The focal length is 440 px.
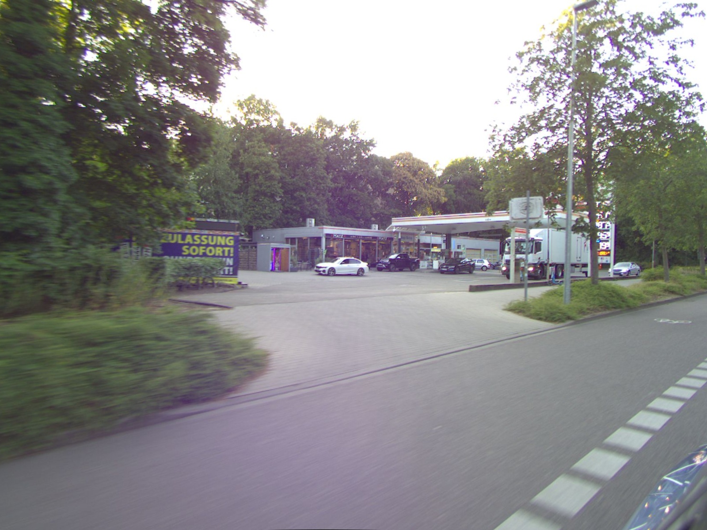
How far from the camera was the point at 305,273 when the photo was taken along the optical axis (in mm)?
34187

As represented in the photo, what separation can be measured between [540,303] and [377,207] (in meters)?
62.5

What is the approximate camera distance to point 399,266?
44.7 metres

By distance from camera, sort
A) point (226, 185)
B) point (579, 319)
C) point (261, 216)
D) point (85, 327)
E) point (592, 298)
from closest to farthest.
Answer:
point (85, 327) → point (579, 319) → point (592, 298) → point (226, 185) → point (261, 216)

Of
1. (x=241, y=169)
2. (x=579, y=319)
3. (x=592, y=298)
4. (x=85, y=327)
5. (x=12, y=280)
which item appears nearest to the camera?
(x=85, y=327)

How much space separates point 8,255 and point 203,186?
4291 cm

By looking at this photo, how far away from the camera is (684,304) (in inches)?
643

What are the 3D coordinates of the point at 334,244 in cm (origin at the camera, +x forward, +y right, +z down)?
(6518, -282, -301)

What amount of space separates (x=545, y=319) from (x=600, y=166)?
6.11 metres

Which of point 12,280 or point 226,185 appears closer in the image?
point 12,280

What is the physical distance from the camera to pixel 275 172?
52963 millimetres

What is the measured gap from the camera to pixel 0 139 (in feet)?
31.7

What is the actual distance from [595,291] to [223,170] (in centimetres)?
4492

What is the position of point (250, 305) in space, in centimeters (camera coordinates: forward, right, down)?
(1183, -282, 107)

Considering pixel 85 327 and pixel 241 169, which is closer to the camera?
pixel 85 327

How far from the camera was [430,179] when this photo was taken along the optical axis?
253 ft

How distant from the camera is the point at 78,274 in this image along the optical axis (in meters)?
8.99

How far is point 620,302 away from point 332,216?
57311mm

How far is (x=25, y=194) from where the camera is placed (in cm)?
971

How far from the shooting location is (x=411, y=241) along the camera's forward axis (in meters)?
59.2

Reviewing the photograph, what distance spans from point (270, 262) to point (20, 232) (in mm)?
26807

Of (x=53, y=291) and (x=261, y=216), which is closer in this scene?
(x=53, y=291)

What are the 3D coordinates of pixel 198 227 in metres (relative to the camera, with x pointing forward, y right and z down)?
(21.66, -7.82, -1.80)
